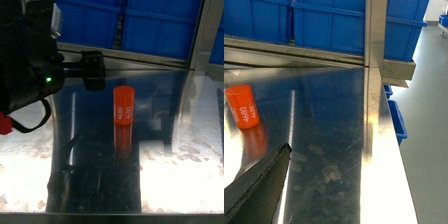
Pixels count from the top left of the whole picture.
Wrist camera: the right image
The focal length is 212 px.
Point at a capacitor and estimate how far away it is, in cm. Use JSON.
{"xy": [242, 106], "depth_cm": 41.8}
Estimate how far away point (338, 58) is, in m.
0.775
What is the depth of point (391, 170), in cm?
35.1
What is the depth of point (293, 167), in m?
0.355
